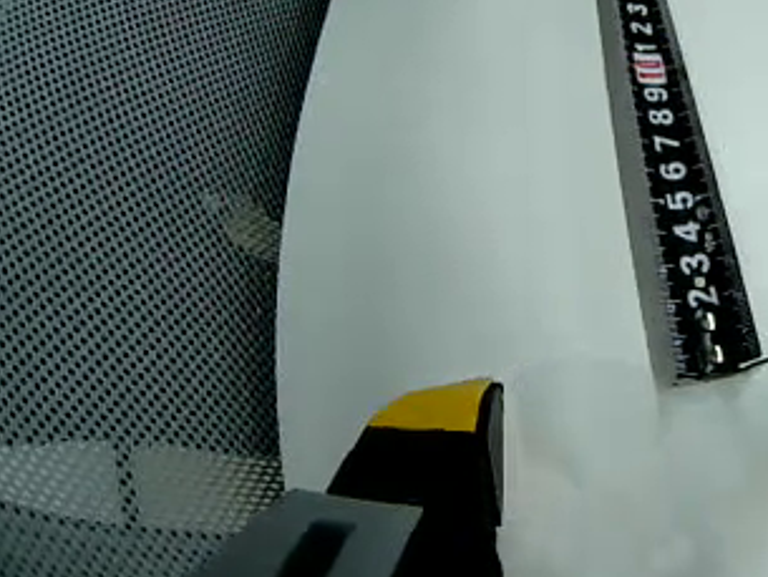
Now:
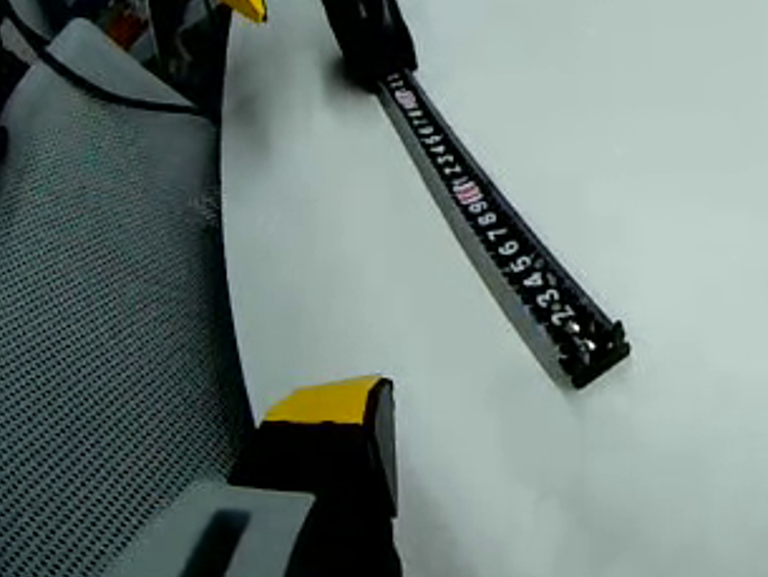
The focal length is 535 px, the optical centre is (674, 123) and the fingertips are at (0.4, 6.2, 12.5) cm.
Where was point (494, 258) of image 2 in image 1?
[651, 177]
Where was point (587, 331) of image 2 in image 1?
[724, 335]
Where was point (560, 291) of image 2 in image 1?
[713, 262]
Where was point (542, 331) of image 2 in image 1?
[670, 306]
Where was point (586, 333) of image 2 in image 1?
[721, 338]
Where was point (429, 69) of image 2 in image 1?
out of view
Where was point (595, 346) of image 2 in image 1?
[724, 359]
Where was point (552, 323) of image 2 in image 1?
[686, 302]
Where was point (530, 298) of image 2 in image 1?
[673, 255]
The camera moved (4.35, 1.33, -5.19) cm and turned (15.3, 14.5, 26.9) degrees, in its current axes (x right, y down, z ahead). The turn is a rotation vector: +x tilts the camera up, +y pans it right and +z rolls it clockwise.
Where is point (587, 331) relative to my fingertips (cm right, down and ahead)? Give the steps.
In image 1: (724, 335)
Lens distortion: small
With the camera's turn undone = (724, 335) rotated by (-15.3, -14.5, -26.9) degrees = (729, 492)
Parallax in y = 492 - 331 = 161 px
Pixels from centre = 492 - 123 = 369 px
Depth = (focal length · move down - pixels from centre · move ahead) / parallax = (535 · 1.33 - 369 · (-5.19)) / 161 = (711.55 - (-1915.11)) / 161 = 2626.66 / 161 = 16.3 cm
Right of the camera ≈ -2.8 cm
Down from the camera ≈ 6.7 cm
From the fingertips = (right, down, depth) - fingertips = (-2.8, 6.7, 16.3) - (0.4, 6.2, 12.5) = (-3.2, 0.5, 3.8) cm
Between the fingers? no
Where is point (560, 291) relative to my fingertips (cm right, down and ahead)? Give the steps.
In image 1: (713, 262)
Lens distortion: small
With the camera's turn undone = (713, 262) rotated by (-15.3, -14.5, -26.9) degrees = (679, 420)
Parallax in y = 420 - 291 = 129 px
Pixels from centre = 420 - 123 = 297 px
Depth = (focal length · move down - pixels from centre · move ahead) / parallax = (535 · 1.33 - 297 · (-5.19)) / 129 = (711.55 - (-1541.43)) / 129 = 2252.98 / 129 = 17.5 cm
Right of the camera ≈ -3.9 cm
Down from the camera ≈ 5.7 cm
From the fingertips = (right, down, depth) - fingertips = (-3.9, 5.7, 17.5) - (0.4, 6.2, 12.5) = (-4.3, -0.5, 5.0) cm
Between the fingers? no
